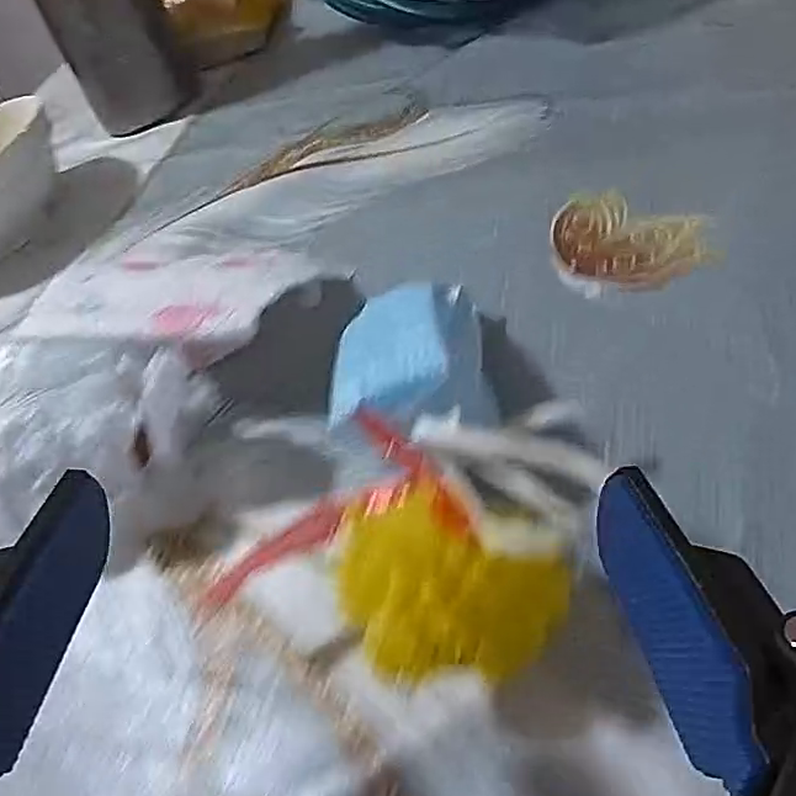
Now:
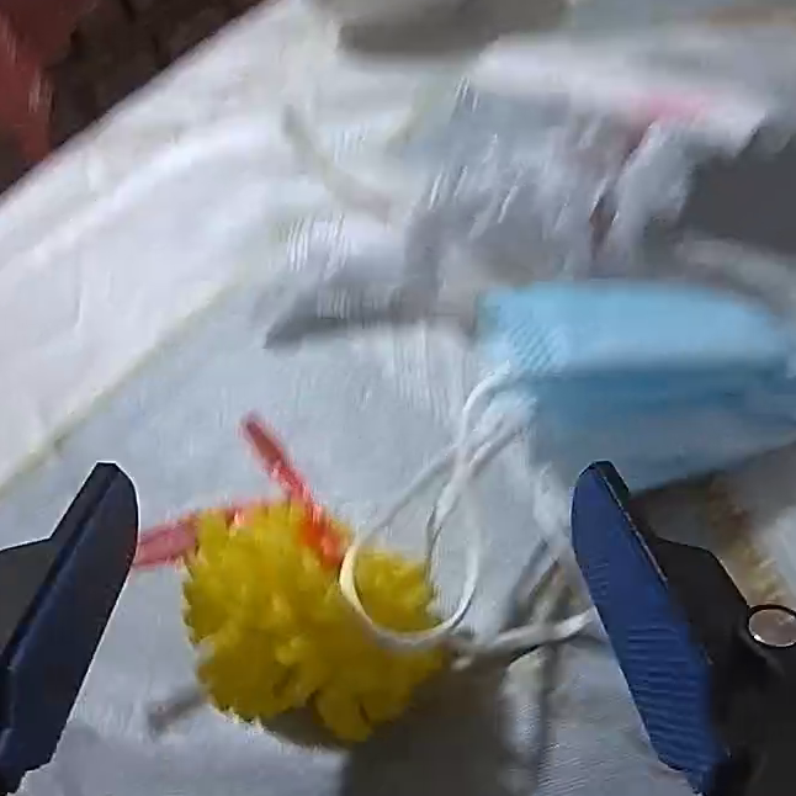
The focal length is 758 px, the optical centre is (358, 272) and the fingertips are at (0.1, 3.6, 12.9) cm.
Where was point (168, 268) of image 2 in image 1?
out of view
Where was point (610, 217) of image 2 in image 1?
[150, 440]
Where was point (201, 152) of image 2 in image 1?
out of view
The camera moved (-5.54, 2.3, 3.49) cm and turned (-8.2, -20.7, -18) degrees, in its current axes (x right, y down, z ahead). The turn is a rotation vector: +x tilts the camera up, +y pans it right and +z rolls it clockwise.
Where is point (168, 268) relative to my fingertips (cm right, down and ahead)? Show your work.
Match in image 1: out of view, so can't triangulate
Depth ~ 28.4 cm
Right of the camera ~ -7.3 cm
Down from the camera ~ -0.2 cm
Offset = (right, down, depth) - fingertips = (-7.3, -0.2, 28.4) - (0.1, 3.6, 12.9) = (-7.4, -3.8, 15.5) cm
Between the fingers? no
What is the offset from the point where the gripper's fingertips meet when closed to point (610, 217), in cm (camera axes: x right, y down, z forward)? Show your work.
Match in image 1: (150, 440)
Lens distortion: too large to triangulate
Depth ~ 19.7 cm
Right of the camera ~ 6.8 cm
Down from the camera ~ -1.5 cm
Offset = (right, down, depth) - fingertips = (6.8, -1.5, 19.7) - (0.1, 3.6, 12.9) = (6.7, -5.1, 6.8) cm
Between the fingers? no
